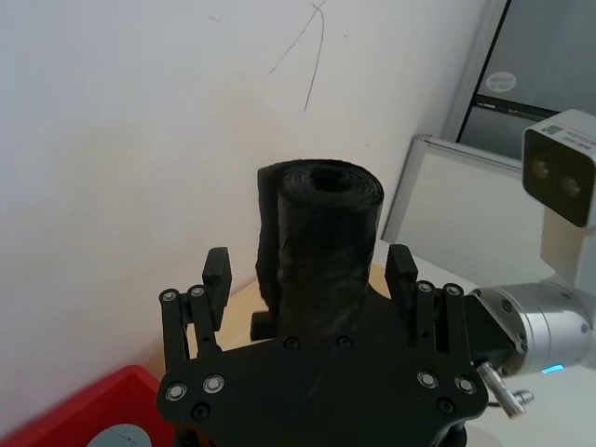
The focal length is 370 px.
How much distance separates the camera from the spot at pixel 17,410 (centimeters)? 28.4 cm
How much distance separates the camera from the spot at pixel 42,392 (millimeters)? 296 mm
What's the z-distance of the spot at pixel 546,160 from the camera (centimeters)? 17.1 cm
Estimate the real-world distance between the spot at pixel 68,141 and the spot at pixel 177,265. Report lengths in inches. 6.7 in
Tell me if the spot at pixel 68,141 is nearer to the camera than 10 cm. no
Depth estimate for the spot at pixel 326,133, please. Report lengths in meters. 0.498 m
